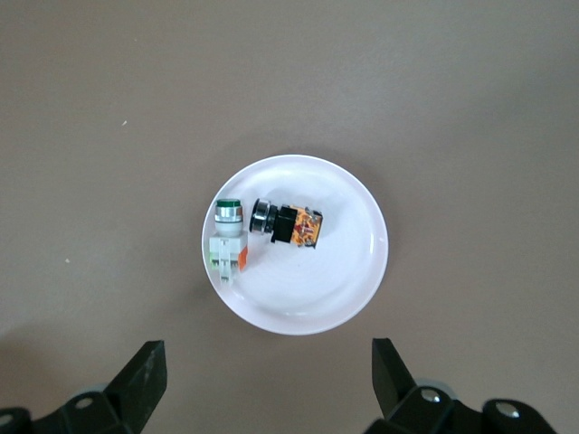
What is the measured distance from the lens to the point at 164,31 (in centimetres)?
33.3

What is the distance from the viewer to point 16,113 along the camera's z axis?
358mm

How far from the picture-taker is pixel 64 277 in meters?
0.390

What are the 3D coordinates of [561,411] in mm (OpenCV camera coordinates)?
(293, 210, 378)

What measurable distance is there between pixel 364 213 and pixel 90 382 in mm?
376

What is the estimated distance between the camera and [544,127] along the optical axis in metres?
0.326

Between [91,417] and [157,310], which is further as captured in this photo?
[157,310]

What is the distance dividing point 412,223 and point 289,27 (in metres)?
0.224

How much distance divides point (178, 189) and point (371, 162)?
198mm

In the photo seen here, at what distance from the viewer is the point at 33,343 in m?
0.409

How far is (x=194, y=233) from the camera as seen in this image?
371 millimetres

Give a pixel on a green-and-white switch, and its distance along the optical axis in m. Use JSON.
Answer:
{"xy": [225, 242], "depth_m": 0.335}

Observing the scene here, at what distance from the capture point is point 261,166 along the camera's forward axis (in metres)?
0.341

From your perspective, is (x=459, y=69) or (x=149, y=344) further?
(x=459, y=69)

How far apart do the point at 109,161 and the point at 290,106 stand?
196mm

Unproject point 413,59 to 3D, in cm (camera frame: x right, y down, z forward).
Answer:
(11.4, -14.8, 32.3)

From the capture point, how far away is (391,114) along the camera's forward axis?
13.14 inches

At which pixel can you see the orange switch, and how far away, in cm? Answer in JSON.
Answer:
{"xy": [289, 226], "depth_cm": 33.2}
